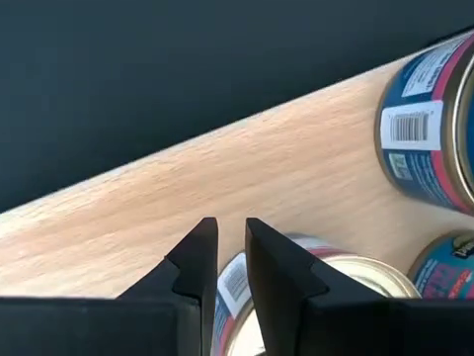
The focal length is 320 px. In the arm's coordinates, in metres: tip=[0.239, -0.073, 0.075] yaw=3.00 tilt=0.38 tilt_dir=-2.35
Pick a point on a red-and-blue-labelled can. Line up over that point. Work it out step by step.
Red-and-blue-labelled can: pixel (463, 267)
Going straight down, the gripper lands at: (188, 207)
Gap right in the image ≈ 0.115 m
Gap up in the image ≈ -0.022 m
Image right, in the arm's axes = (cos(yaw), sin(yaw)) = (cos(3.00), sin(3.00)) = (-0.990, 0.141)
Image up, in the arm's axes = (-sin(yaw), cos(yaw)) = (-0.141, -0.990)
Move = gap right × image right + gap up × image up = 0.115 × (-0.990, 0.141) + (-0.022) × (-0.141, -0.990) = (-0.111, 0.038) m
Target = tip + move = (0.239, -0.073) + (-0.111, 0.038) = (0.128, -0.035) m
Length of the move = √((-0.111)² + 0.038²) = 0.117 m
Already lined up (within 0.02 m)? 0.117 ≥ 0.02, so no
